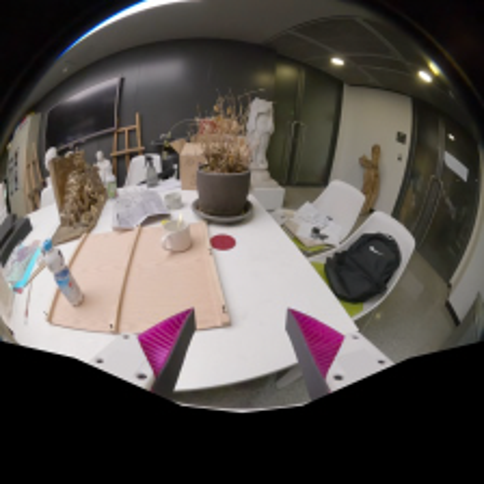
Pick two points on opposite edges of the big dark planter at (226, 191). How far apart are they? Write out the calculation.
Real size ≈ 18.5 cm
Edges: (199, 191), (247, 191)
Apparent size = 247 − 199 = 48 px
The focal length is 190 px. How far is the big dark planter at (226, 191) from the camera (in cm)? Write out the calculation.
Distance = focal length × real size / apparent size = 190 × 18.5 / 48 = 73.2 cm
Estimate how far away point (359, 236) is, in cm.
101.9
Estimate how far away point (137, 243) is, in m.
0.605
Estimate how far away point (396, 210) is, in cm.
247.0
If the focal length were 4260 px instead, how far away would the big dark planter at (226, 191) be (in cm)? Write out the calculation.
Distance = focal length × real size / apparent size = 4260 × 18.5 / 48 = 1641.9 cm
